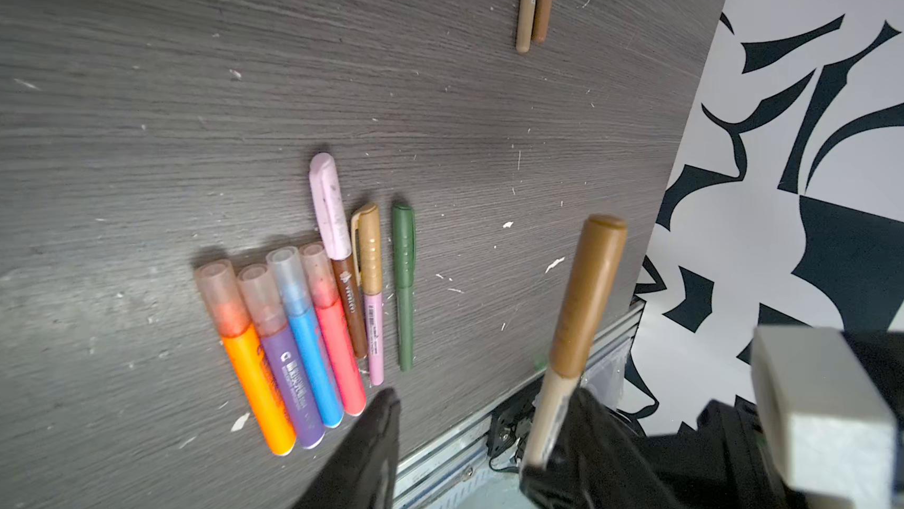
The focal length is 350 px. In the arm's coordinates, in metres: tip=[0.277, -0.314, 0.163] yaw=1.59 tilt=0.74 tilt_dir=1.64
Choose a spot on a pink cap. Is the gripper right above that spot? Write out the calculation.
Pink cap: pixel (329, 209)
Spot straight below the gripper: (291, 218)
Error right in the image ≈ 0.016 m
Error up in the image ≈ 0.005 m
Image right, in the arm's axes = (cos(yaw), sin(yaw)) = (cos(1.59), sin(1.59)) = (-0.019, 1.000)
Image up, in the arm's axes = (-sin(yaw), cos(yaw)) = (-1.000, -0.019)
Move = error right × image right + error up × image up = 0.016 × (-0.019, 1.000) + 0.005 × (-1.000, -0.019) = (-0.005, 0.016) m
Goal = tip + move = (0.277, -0.314) + (-0.005, 0.016) = (0.272, -0.298) m
Length of the move = √((-0.005)² + 0.016²) = 0.017 m
Lined up (within 0.02 m)? 0.017 < 0.02, so yes
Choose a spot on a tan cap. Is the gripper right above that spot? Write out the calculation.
Tan cap: pixel (368, 216)
Spot straight below the gripper: (291, 218)
Error right in the image ≈ 0.038 m
Error up in the image ≈ -0.007 m
Image right, in the arm's axes = (cos(yaw), sin(yaw)) = (cos(1.59), sin(1.59)) = (-0.019, 1.000)
Image up, in the arm's axes = (-sin(yaw), cos(yaw)) = (-1.000, -0.019)
Move = error right × image right + error up × image up = 0.038 × (-0.019, 1.000) + (-0.007) × (-1.000, -0.019) = (0.006, 0.038) m
Goal = tip + move = (0.277, -0.314) + (0.006, 0.038) = (0.283, -0.276) m
Length of the move = √(0.006² + 0.038²) = 0.038 m
Lined up (within 0.02 m)? 0.038 ≥ 0.02, so no
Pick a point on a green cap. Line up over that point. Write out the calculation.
Green cap: pixel (403, 216)
Spot straight below the gripper: (291, 218)
Error right in the image ≈ 0.062 m
Error up in the image ≈ -0.014 m
Image right, in the arm's axes = (cos(yaw), sin(yaw)) = (cos(1.59), sin(1.59)) = (-0.019, 1.000)
Image up, in the arm's axes = (-sin(yaw), cos(yaw)) = (-1.000, -0.019)
Move = error right × image right + error up × image up = 0.062 × (-0.019, 1.000) + (-0.014) × (-1.000, -0.019) = (0.013, 0.062) m
Goal = tip + move = (0.277, -0.314) + (0.013, 0.062) = (0.290, -0.252) m
Length of the move = √(0.013² + 0.062²) = 0.063 m
Lined up before moving (within 0.02 m)? 0.063 ≥ 0.02, so no
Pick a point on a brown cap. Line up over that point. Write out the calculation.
Brown cap: pixel (602, 235)
Spot straight below the gripper: (291, 218)
Error right in the image ≈ 0.043 m
Error up in the image ≈ 0.037 m, after correcting for the viewing angle (in raw pixels, the point is below the landing spot)
Image right, in the arm's axes = (cos(yaw), sin(yaw)) = (cos(1.59), sin(1.59)) = (-0.019, 1.000)
Image up, in the arm's axes = (-sin(yaw), cos(yaw)) = (-1.000, -0.019)
Move = error right × image right + error up × image up = 0.043 × (-0.019, 1.000) + 0.037 × (-1.000, -0.019) = (-0.038, 0.042) m
Goal = tip + move = (0.277, -0.314) + (-0.038, 0.042) = (0.239, -0.272) m
Length of the move = √((-0.038)² + 0.042²) = 0.057 m
Lined up before moving (within 0.02 m)? 0.057 ≥ 0.02, so no
